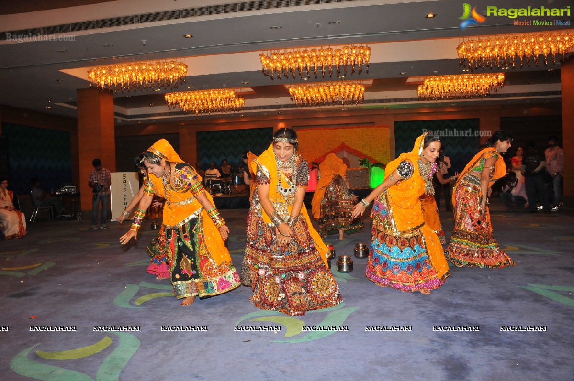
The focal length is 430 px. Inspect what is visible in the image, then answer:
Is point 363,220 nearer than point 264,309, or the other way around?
point 264,309

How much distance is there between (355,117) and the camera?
16906mm

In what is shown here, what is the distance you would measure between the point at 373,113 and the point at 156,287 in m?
14.0

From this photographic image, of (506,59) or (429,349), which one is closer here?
(429,349)

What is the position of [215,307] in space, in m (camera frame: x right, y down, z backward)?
(-0.61, 1.00, -3.61)

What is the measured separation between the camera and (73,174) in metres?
17.4

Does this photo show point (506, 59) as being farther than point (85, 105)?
No

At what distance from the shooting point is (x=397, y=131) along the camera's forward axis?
18.0m

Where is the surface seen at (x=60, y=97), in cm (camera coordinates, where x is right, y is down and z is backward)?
(-670, -275, -1257)

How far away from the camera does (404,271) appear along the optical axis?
3795 millimetres

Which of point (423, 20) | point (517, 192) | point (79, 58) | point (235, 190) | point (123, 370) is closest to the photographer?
point (123, 370)

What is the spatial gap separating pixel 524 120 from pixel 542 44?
31.0 ft

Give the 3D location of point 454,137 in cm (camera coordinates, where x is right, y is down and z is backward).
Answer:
(700, -223, -1781)

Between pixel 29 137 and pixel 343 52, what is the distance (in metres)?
12.0

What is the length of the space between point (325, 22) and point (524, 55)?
16.9ft

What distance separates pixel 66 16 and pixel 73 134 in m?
11.2

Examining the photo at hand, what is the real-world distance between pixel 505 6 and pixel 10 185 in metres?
14.7

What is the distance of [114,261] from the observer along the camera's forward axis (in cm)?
571

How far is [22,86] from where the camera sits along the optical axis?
1095cm

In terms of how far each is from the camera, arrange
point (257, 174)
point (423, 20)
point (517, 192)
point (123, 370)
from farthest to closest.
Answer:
point (517, 192)
point (423, 20)
point (257, 174)
point (123, 370)

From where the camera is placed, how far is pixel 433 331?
290 cm

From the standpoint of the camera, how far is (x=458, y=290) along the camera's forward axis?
383cm

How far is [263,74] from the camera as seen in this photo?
1059 centimetres
